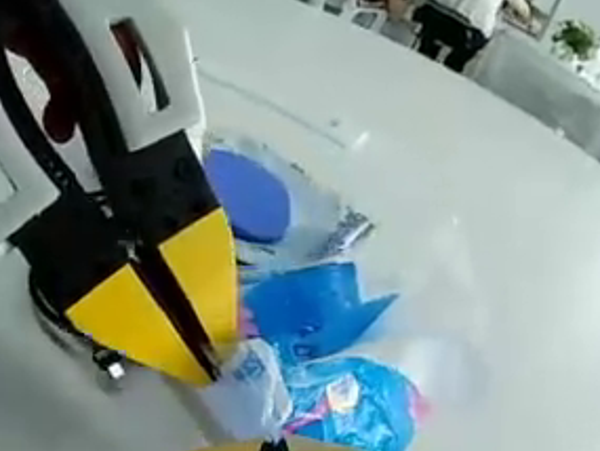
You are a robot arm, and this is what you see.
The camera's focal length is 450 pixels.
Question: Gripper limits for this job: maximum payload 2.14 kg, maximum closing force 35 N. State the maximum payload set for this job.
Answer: 2.14 kg

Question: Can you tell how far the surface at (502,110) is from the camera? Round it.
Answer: 0.86 m

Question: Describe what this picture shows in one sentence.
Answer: A black, white and yellow gripper is over a pale surface next to a pile of blue, clear and pink items, some of which look like plastic packaging.

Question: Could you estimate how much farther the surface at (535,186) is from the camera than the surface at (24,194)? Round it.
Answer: 0.51 m

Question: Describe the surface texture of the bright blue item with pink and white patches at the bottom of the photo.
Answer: It looks shiny and crinkled, like plastic wrapping.

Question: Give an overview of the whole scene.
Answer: A pale, smooth surface fills most of the view, with a gripper with yellow jaws on the left and a cluster of blue and clear plastic-looking items near the middle and bottom. A person in dark trousers and a light top is partly visible in the background at the top. A green plant stands at the top right.

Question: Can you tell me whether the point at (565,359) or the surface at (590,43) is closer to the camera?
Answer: The point at (565,359)

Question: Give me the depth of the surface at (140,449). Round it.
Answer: 0.19 m

